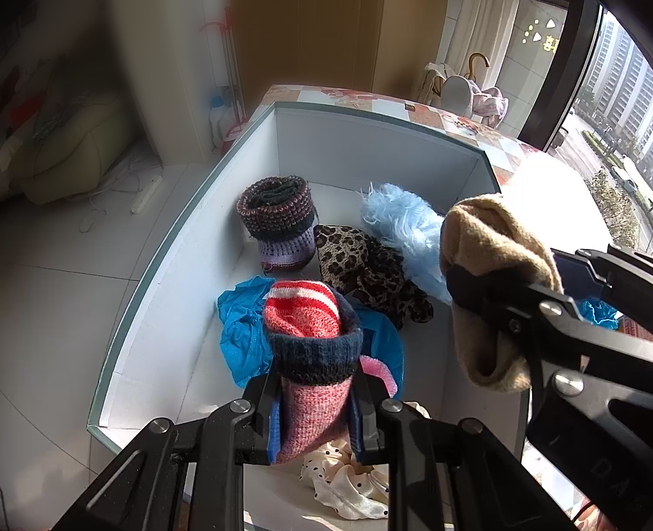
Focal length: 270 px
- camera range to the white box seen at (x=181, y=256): 14 cm
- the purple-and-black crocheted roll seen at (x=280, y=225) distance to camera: 19 cm
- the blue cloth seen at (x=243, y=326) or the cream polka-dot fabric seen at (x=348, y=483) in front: The cream polka-dot fabric
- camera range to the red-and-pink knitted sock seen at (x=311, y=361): 8 cm
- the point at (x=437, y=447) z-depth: 6 cm
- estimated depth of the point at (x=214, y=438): 6 cm
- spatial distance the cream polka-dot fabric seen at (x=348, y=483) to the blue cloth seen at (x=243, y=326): 12 cm
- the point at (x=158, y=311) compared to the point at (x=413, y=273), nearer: The point at (x=158, y=311)
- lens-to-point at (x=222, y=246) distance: 19 cm
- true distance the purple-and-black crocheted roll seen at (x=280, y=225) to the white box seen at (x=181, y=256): 7 cm
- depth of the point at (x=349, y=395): 8 cm
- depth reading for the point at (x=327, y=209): 27 cm
